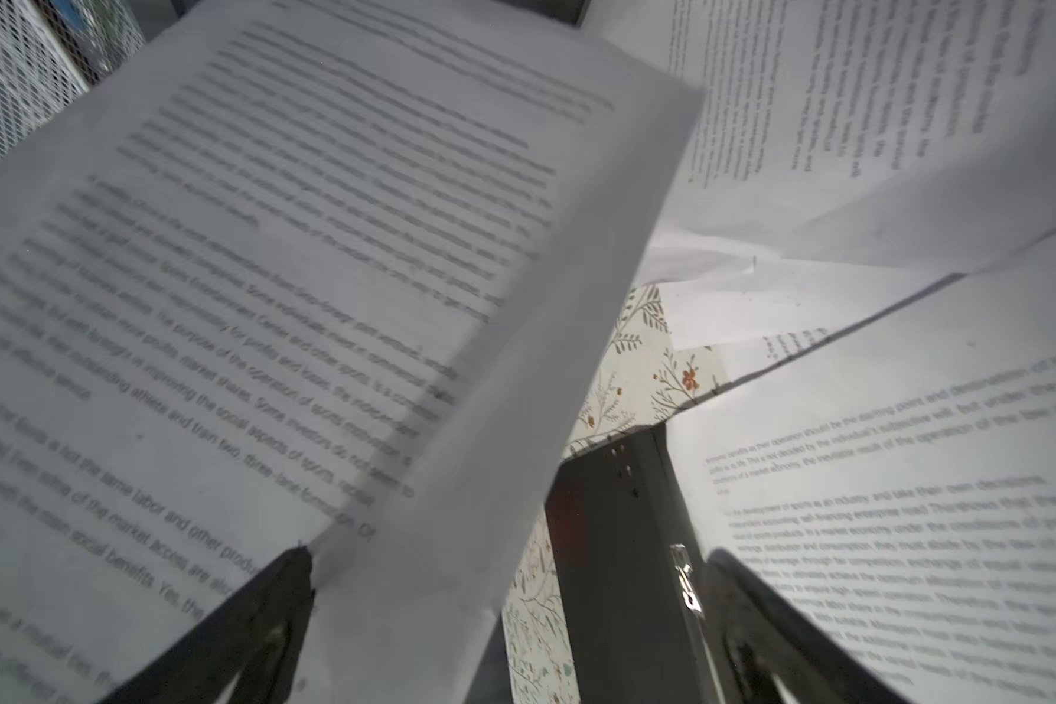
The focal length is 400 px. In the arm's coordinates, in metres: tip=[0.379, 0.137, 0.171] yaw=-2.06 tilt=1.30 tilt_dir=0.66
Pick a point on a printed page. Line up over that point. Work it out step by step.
Printed page: at (887, 473)
Going straight down, the gripper lands at: (927, 488)
Gap right in the picture ≈ -0.011 m
Gap up in the picture ≈ 0.001 m
Picture right, in the arm's axes = (cos(yaw), sin(yaw)) = (cos(-2.06), sin(-2.06)) = (-0.470, -0.883)
Picture up, in the arm's axes = (-sin(yaw), cos(yaw)) = (0.883, -0.470)
Move = gap right × picture right + gap up × picture up = -0.011 × (-0.470, -0.883) + 0.001 × (0.883, -0.470) = (0.006, 0.009) m
Target = tip + move = (0.379, 0.137) + (0.006, 0.009) = (0.385, 0.146) m
Distance to move = √(0.006² + 0.009²) = 0.011 m
Lined up already (within 0.02 m)? 0.011 < 0.02, so yes
